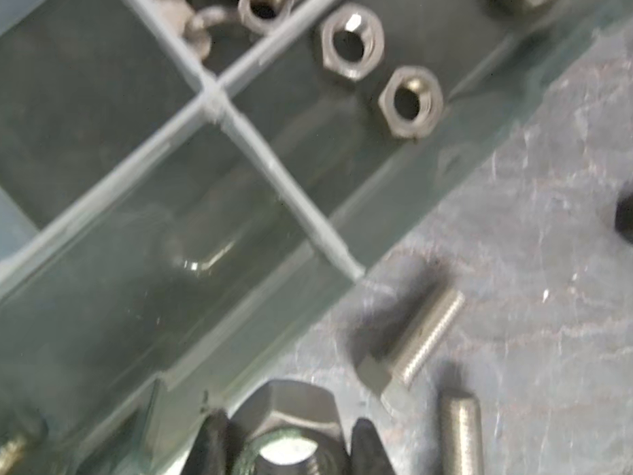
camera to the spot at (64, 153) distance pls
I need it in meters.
0.152 m
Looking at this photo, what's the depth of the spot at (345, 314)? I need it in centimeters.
19.1 cm
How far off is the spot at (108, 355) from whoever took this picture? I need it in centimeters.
16.9 cm
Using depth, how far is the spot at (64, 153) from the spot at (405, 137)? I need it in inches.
4.9 in
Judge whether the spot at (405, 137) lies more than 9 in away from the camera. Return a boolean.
false
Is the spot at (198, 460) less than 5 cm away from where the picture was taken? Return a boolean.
false
